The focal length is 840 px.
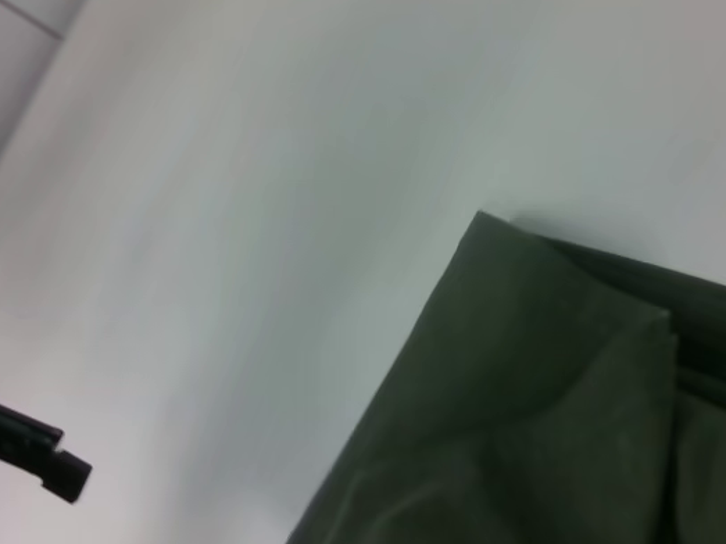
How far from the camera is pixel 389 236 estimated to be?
43.0 cm

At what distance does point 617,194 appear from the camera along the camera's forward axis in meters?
0.359

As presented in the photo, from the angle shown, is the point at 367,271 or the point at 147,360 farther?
the point at 147,360

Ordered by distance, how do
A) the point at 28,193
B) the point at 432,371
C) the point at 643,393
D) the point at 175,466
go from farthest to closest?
the point at 28,193 → the point at 175,466 → the point at 432,371 → the point at 643,393

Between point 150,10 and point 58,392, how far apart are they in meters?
0.311

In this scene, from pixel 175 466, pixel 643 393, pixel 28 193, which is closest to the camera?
pixel 643 393

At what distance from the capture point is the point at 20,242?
686 millimetres

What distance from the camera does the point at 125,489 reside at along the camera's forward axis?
49.8 cm

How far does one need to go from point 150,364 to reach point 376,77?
22.3 cm

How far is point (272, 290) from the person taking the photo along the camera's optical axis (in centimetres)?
47.8

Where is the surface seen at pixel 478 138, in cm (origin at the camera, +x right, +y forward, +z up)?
(5.7, 41.9, 6.7)

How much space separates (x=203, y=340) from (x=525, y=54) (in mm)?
244

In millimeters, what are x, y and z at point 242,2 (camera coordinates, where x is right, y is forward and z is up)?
(-85, 604, 191)

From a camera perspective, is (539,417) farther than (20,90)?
No

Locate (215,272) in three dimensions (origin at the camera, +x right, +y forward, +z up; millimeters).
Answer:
(-90, 518, 0)

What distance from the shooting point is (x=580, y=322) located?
34.5 cm

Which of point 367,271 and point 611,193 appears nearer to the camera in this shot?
point 611,193

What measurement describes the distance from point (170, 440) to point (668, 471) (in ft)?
0.951

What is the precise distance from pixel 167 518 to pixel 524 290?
0.797ft

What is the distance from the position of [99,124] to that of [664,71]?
1.500 feet

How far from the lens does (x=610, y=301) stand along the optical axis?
341 millimetres

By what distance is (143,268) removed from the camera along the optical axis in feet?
1.857

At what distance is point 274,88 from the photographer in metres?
0.545
